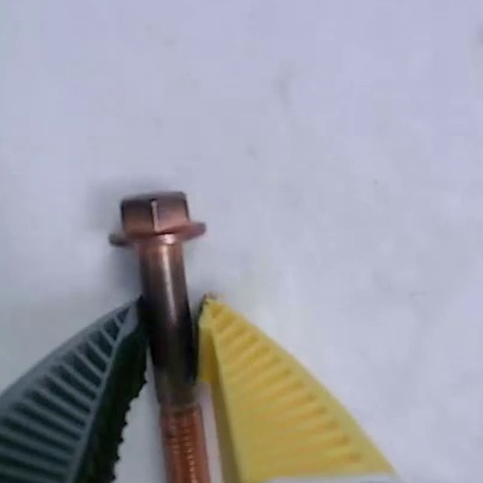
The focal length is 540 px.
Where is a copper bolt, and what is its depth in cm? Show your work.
Pixel: (161, 268)
Endpoints: (156, 193), (163, 460)
Size in pixels = sqrt((163 - 156)^2 + (460 - 193)^2) = 267 px
Physical size: about 5.5 cm
Distance from the camera = focal length * physical size / size in pixels = 540 * 5.5 / 267 = 11.1 cm
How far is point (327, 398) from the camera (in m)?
0.09
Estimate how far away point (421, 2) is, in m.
0.10
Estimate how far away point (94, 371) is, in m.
0.10
